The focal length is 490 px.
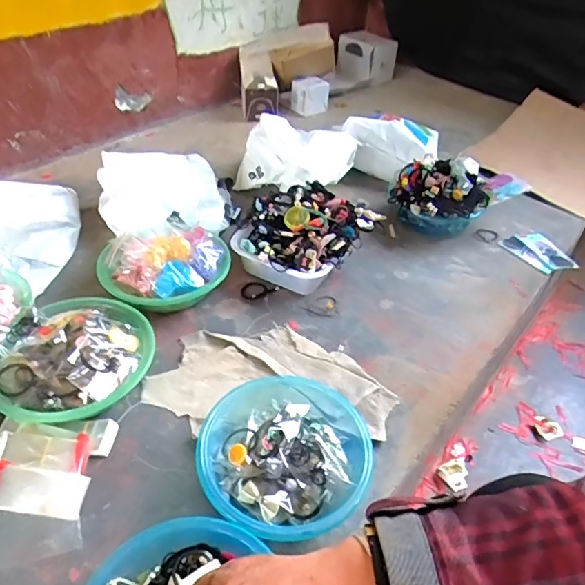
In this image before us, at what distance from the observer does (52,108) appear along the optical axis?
131.9 cm

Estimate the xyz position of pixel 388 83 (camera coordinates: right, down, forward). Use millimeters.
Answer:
(399, -864, 2019)

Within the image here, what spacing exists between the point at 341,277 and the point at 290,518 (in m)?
0.512

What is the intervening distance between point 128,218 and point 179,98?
29.63 inches

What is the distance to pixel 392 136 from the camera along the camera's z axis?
1.281m

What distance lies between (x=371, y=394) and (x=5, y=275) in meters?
0.668

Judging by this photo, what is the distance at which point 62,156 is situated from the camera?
1.351 metres

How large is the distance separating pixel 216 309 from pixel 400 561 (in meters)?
0.689

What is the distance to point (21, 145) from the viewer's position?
4.165ft

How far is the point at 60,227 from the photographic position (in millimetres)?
1053

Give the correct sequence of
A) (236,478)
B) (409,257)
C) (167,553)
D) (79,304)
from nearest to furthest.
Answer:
(167,553) < (236,478) < (79,304) < (409,257)

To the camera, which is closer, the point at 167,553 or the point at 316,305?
the point at 167,553

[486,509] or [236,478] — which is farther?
[236,478]

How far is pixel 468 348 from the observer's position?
35.44 inches

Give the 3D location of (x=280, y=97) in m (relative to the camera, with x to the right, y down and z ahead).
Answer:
(-0.044, -0.709, 1.773)

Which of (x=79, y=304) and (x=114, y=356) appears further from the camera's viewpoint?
(x=79, y=304)

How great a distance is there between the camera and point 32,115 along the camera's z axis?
1290mm

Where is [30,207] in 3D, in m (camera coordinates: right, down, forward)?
(-0.555, -0.180, 1.030)

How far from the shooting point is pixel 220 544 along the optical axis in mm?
564

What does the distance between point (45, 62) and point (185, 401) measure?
1017 millimetres

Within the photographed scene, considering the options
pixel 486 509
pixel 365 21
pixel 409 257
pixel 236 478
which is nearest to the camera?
pixel 486 509

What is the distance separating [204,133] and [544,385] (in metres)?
1.243

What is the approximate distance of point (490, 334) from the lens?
3.035 feet
